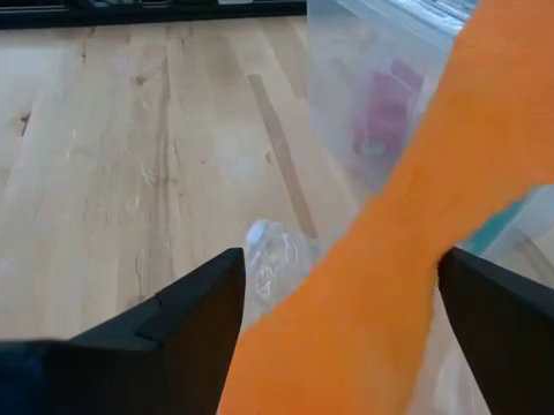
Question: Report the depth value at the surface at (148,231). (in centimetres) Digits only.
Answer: 28.6

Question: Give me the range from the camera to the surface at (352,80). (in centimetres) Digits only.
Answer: 28.7

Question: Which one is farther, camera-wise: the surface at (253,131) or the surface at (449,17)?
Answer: surface at (253,131)

